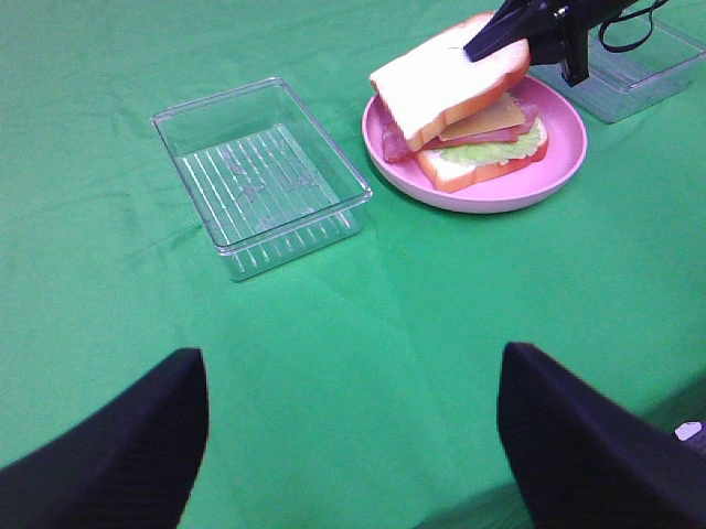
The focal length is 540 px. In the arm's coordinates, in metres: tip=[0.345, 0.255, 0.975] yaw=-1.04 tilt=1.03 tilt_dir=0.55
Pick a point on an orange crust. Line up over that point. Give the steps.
Orange crust: pixel (483, 173)
Where the gripper would land: below the image
Offset right in the image ≈ 0.123 m
Offset up in the image ≈ 0.308 m
Image right, in the arm's axes = (cos(yaw), sin(yaw)) = (cos(-1.04), sin(-1.04)) = (0.506, -0.862)
Image up, in the arm's axes = (-sin(yaw), cos(yaw)) = (0.862, 0.506)
Move = offset right * image right + offset up * image up = 0.123 * (0.506, -0.862) + 0.308 * (0.862, 0.506) = (0.328, 0.050) m
Goal = tip + move = (0.345, 0.255) + (0.328, 0.050) = (0.673, 0.305) m
Length of the move = sqrt(0.328^2 + 0.050^2) = 0.332 m
Lined up already (within 0.02 m)? 0.332 >= 0.02, so no
